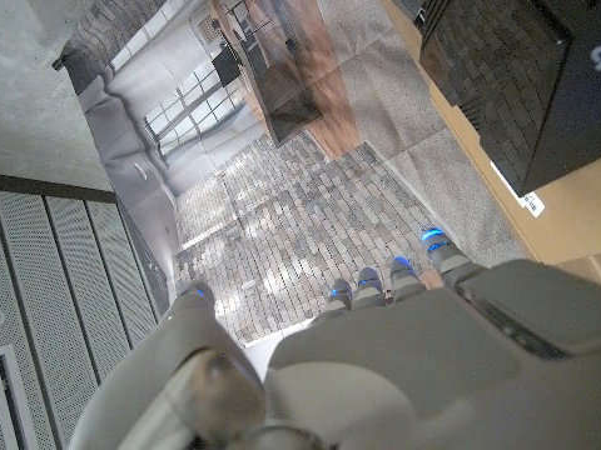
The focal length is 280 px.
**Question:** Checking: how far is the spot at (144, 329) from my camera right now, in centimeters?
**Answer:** Approximately 150.5 cm.

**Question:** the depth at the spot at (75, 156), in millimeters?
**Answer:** Approximately 1353 mm.

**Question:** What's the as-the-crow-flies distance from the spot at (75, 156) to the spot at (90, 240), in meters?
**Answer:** Approximately 0.412 m.

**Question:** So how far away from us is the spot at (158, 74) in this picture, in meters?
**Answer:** Approximately 0.769 m.

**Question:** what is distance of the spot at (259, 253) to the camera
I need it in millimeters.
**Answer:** Approximately 677 mm.

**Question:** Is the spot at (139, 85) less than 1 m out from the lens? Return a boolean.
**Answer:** True

